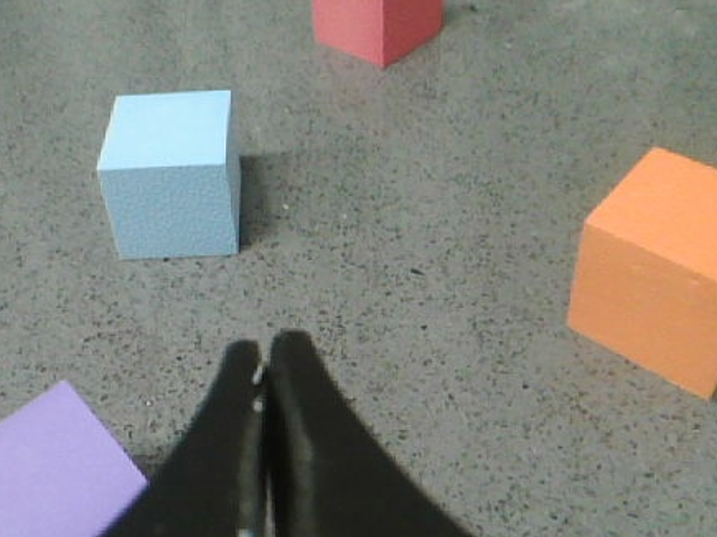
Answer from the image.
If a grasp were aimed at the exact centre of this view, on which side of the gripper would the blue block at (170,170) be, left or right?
left
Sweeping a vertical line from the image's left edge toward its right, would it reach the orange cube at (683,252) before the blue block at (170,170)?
no
